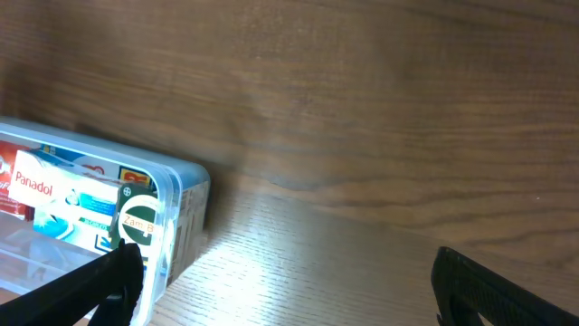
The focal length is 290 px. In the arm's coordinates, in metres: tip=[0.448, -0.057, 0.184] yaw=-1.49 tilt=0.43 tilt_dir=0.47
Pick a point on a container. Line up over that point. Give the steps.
Container: pixel (39, 257)
Going straight down, the gripper lands at: (322, 190)
Offset right in the picture ≈ -0.307 m
Offset up in the picture ≈ -0.079 m
Picture right, in the arm's axes = (cos(yaw), sin(yaw)) = (cos(-1.49), sin(-1.49)) = (0.081, -0.997)
Picture up, in the arm's axes = (-sin(yaw), cos(yaw)) = (0.997, 0.081)
Move = offset right × picture right + offset up × picture up = -0.307 × (0.081, -0.997) + (-0.079) × (0.997, 0.081) = (-0.104, 0.300) m
Target = tip + move = (0.448, -0.057) + (-0.104, 0.300) = (0.344, 0.243) m
Distance to move = √((-0.104)² + 0.300²) = 0.318 m
Lined up to begin with (within 0.02 m)? 0.318 ≥ 0.02, so no
